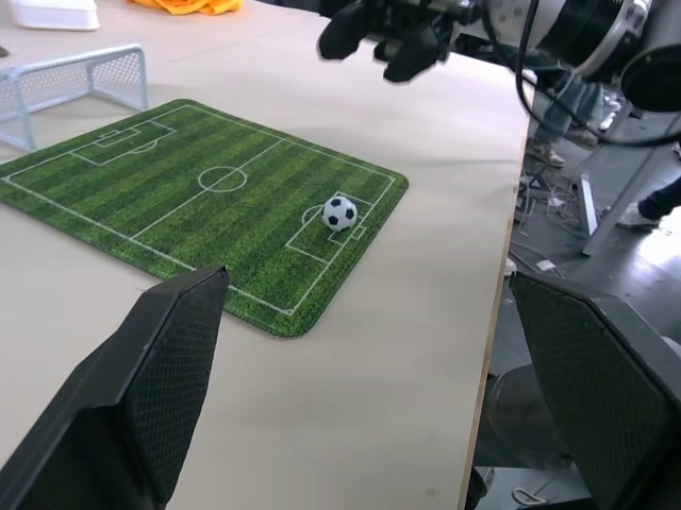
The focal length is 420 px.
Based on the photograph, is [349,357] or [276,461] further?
[349,357]

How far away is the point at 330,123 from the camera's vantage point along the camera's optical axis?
0.41 meters

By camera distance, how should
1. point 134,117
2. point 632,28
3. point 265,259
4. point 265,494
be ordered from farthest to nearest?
point 134,117 → point 632,28 → point 265,259 → point 265,494

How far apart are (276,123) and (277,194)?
129 mm

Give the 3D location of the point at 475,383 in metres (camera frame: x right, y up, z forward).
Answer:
(0.062, -0.058, 0.193)

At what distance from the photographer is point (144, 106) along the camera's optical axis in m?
0.38

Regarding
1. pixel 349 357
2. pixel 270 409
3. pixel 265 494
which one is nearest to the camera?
pixel 265 494

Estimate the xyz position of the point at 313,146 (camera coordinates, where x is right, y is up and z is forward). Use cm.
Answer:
(-2.4, 9.7, 37.0)

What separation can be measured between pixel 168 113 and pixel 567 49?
332 mm

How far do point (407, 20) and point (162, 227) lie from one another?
0.23m

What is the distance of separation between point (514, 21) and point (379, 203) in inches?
6.61

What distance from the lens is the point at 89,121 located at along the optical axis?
347mm

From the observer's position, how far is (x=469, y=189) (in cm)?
35.1

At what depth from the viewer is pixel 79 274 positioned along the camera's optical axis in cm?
21.6

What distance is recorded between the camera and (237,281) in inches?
8.86

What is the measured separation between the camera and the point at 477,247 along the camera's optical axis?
0.29 metres

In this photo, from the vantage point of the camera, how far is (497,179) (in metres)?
0.38

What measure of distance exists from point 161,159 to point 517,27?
0.928 ft

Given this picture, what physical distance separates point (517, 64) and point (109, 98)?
0.37m

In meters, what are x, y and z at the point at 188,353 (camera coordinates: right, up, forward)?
(-0.027, -0.018, 0.076)

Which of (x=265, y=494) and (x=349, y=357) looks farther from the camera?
(x=349, y=357)

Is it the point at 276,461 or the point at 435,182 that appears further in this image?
the point at 435,182

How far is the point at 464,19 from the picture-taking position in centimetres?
30.3
